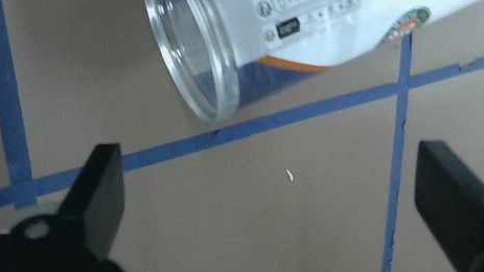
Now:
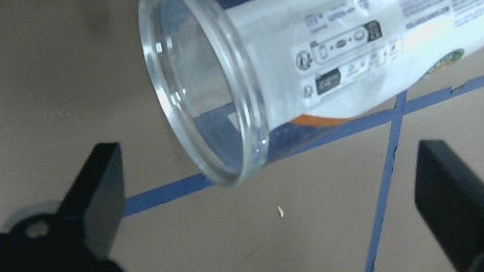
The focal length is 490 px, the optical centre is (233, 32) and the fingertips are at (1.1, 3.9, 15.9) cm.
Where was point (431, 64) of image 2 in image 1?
[393, 19]
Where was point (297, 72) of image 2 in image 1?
[258, 18]
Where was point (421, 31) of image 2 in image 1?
out of view
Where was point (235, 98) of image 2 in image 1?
[206, 42]
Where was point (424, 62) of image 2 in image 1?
[385, 17]
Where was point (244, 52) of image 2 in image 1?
[212, 3]
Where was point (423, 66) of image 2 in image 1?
[386, 21]
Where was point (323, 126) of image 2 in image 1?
[289, 69]
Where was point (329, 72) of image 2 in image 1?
[289, 20]
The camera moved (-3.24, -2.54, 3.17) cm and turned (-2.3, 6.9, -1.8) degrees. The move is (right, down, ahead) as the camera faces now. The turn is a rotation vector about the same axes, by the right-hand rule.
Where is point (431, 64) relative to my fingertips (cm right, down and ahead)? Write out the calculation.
Match in image 1: (393, 19)
Lens distortion: small
With the camera's turn undone = (393, 19) rotated by (2.3, -6.9, 1.8) degrees = (331, 4)
Parallax in x = 331 - 431 = -100 px
Pixels from centre = 331 - 233 = 98 px
Depth = (focal length * move right - pixels from centre * move ahead) / parallax = (490 * (-3.24) - 98 * 3.17) / (-100) = (-1587.6 - 310.66) / (-100) = -1898.26 / (-100) = 19.0 cm
Right of the camera = (x - centre x) * depth / focal length = (431 - 233) * 19.0 / 490 = 7.7 cm
Down from the camera = (y - centre y) * depth / focal length = (64 - 32) * 19.0 / 490 = 1.2 cm
Offset = (right, down, depth) - fingertips = (7.7, 1.2, 19.0) - (1.1, 3.9, 15.9) = (6.6, -2.7, 3.1) cm
Between the fingers? no
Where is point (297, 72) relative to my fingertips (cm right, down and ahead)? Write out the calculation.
Match in image 1: (258, 18)
Lens distortion: small
With the camera's turn undone = (258, 18) rotated by (2.3, -6.9, 1.8) degrees = (200, -2)
Parallax in x = 200 - 297 = -97 px
Pixels from centre = 200 - 233 = -33 px
Depth = (focal length * move right - pixels from centre * move ahead) / parallax = (490 * (-3.24) - (-33) * 3.17) / (-97) = (-1587.6 - (-104.61)) / (-97) = -1482.99 / (-97) = 15.3 cm
Right of the camera = (x - centre x) * depth / focal length = (297 - 233) * 15.3 / 490 = 2.0 cm
Down from the camera = (y - centre y) * depth / focal length = (72 - 32) * 15.3 / 490 = 1.2 cm
Offset = (right, down, depth) - fingertips = (2.0, 1.2, 15.3) - (1.1, 3.9, 15.9) = (0.9, -2.7, -0.6) cm
Between the fingers? no
